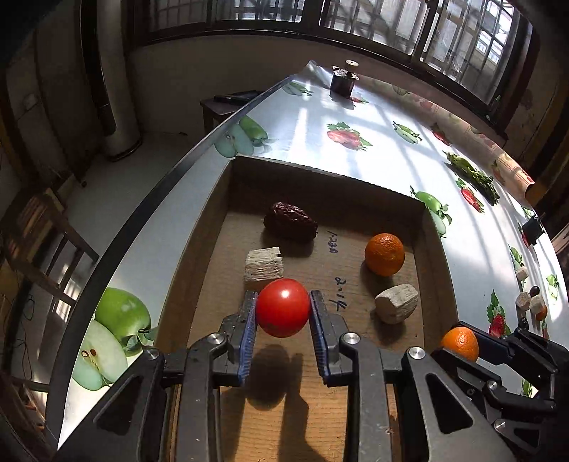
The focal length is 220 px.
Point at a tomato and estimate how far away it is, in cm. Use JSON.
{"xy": [283, 307], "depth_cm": 9.3}
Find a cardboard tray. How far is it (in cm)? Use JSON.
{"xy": [441, 263], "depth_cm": 15.9}
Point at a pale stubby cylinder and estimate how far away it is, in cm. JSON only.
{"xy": [397, 303], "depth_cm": 13.8}
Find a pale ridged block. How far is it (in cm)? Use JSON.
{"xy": [264, 265], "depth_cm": 13.8}
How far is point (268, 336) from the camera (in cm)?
13.9
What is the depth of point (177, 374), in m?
0.06
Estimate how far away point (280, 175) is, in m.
0.19
